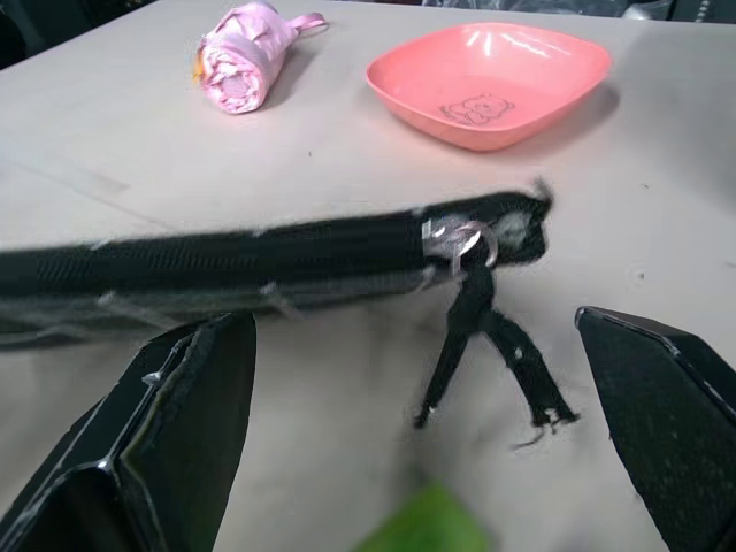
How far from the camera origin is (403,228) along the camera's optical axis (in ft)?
0.316

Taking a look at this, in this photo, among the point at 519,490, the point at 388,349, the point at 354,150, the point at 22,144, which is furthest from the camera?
the point at 22,144

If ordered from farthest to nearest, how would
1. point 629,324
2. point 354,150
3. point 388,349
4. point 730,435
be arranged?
point 354,150 → point 388,349 → point 629,324 → point 730,435

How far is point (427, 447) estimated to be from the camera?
0.164 m

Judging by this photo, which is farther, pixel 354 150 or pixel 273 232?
pixel 354 150

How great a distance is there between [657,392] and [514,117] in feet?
0.901

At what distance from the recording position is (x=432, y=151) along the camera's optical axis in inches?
12.01

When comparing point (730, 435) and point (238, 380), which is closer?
point (730, 435)

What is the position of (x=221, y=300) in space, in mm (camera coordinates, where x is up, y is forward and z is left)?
(-5, 94, 30)

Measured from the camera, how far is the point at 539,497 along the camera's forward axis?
147 millimetres

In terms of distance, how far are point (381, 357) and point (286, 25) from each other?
35.0 cm

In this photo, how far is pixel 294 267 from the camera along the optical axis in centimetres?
9.3

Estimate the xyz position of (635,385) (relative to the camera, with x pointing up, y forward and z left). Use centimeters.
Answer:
(-1.9, 7.9, -4.8)

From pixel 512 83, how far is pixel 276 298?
31.2 centimetres

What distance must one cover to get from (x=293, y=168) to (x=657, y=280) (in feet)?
0.733

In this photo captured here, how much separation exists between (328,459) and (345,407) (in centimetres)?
2.1

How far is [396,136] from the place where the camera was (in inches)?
12.76

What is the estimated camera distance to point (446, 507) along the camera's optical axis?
0.489ft

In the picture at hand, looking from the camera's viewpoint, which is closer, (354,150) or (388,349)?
(388,349)

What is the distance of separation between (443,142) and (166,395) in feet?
0.935

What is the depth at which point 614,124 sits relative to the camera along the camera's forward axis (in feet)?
0.984

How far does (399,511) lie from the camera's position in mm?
150

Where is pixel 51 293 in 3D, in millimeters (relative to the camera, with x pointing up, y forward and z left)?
(-3, 94, 66)
